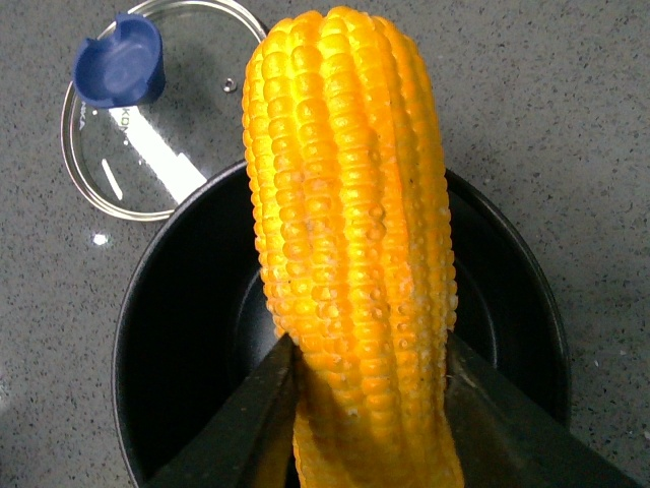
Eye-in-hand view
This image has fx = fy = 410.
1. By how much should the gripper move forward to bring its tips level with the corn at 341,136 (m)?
0.012 metres
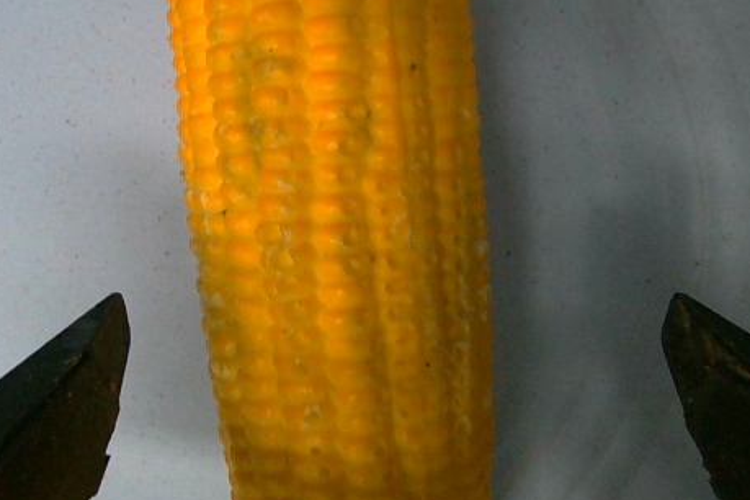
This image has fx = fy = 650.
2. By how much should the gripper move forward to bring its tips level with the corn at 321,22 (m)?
0.014 metres
